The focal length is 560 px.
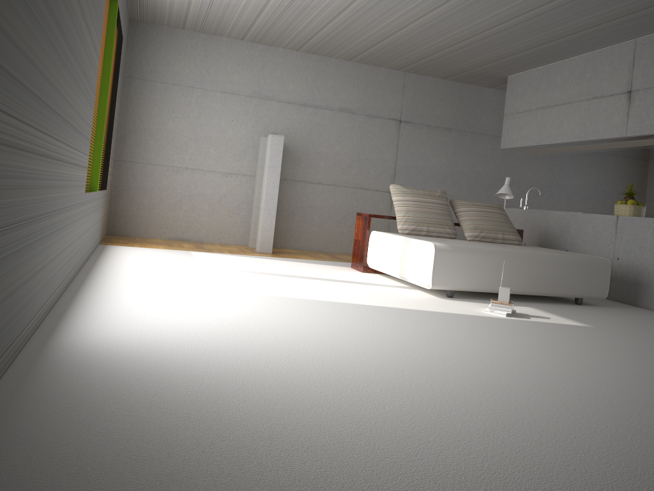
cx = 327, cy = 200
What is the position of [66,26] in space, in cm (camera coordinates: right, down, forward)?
(-127, -85, 275)

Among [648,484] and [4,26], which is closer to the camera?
[4,26]

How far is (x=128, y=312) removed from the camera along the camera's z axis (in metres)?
3.44

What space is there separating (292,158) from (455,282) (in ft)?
13.9

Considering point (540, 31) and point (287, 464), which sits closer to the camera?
point (287, 464)

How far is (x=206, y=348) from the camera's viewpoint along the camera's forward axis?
2830mm

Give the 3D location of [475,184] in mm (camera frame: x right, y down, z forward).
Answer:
(2644, -282, 10052)

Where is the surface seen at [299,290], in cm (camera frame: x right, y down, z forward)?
(-24, 79, 497)

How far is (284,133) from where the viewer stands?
8.95 metres

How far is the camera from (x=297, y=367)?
105 inches

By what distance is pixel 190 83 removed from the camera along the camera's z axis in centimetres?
848

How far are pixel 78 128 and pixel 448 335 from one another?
2766 millimetres

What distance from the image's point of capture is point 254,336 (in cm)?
318

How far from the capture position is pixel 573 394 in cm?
271

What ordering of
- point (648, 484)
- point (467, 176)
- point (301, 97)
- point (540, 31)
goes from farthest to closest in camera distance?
point (467, 176)
point (301, 97)
point (540, 31)
point (648, 484)

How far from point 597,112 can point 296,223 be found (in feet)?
15.1

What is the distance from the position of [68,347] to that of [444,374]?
71.1 inches

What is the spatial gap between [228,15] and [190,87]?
1415 mm

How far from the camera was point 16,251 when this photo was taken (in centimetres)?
215

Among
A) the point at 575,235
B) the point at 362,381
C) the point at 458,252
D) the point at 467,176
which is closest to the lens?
the point at 362,381

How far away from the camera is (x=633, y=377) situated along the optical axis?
317 cm

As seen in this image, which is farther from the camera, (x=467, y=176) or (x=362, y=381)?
(x=467, y=176)

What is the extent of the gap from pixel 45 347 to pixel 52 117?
106 centimetres
